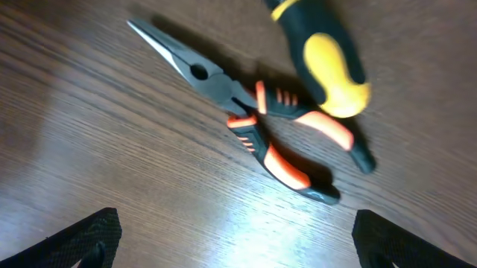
You point straight at the yellow handle seen at (x=327, y=67) after moving 4.2cm right and 5.2cm up.
Looking down the gripper's axis, the fingertips are behind the yellow handle seen at (x=327, y=67) by 4.4cm.
In the pointing direction, the distance still to close between the jaws and the long-nose pliers seen at (x=242, y=122) is 5.9cm.
Measured left/right from the fingertips, the long-nose pliers seen at (x=242, y=122) sits 0.3cm right.
